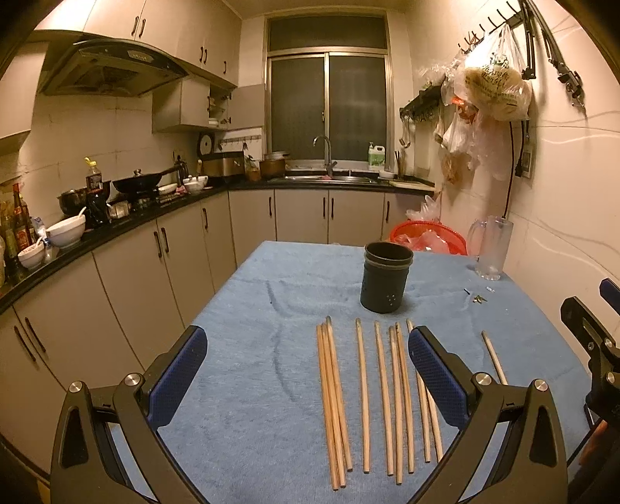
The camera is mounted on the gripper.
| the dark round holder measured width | 7 centimeters. |
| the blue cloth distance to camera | 32 centimeters. |
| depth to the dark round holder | 36 centimeters. |
